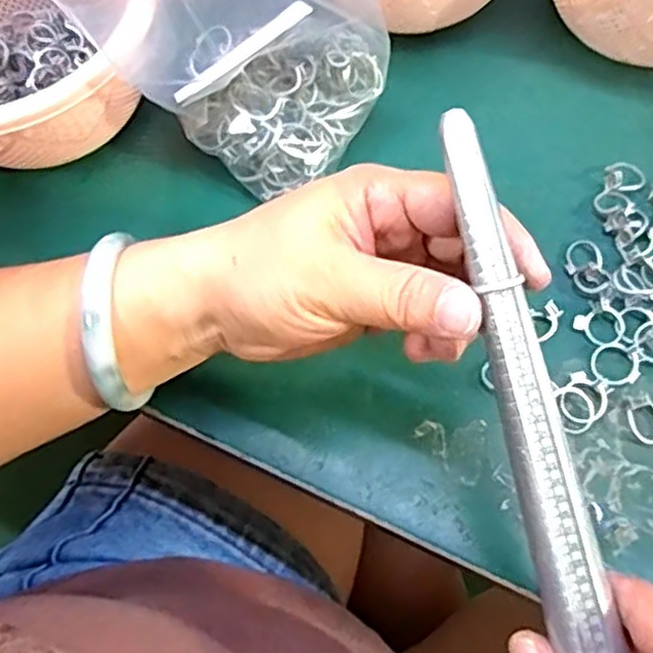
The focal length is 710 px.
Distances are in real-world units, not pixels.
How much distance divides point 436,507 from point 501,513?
0.027 meters

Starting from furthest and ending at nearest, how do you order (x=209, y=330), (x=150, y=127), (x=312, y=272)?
(x=150, y=127), (x=209, y=330), (x=312, y=272)

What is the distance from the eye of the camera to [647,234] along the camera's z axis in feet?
1.096

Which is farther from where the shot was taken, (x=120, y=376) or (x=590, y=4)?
(x=590, y=4)

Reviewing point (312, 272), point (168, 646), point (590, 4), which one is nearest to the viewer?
point (312, 272)

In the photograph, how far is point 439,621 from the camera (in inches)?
20.23

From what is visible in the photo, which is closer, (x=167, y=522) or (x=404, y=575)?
(x=167, y=522)

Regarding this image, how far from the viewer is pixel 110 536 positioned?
0.421 metres

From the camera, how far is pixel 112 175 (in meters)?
0.381

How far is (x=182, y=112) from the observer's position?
34.1cm

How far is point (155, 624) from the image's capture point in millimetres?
307

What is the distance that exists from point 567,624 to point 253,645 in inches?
6.28

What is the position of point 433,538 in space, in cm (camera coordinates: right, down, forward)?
(4.4, 8.5, 29.9)

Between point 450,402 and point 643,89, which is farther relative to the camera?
point 643,89

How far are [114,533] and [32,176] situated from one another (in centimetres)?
20.2

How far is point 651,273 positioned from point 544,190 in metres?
0.067

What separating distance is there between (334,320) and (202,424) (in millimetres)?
109

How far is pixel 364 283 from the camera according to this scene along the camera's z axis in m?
0.230

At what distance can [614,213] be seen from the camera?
0.341 metres

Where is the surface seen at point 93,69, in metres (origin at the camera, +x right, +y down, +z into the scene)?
(-0.099, -0.110, 0.299)

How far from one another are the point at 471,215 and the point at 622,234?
157mm

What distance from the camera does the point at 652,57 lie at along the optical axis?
366 millimetres

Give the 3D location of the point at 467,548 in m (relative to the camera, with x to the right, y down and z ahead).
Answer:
(0.057, 0.088, 0.295)
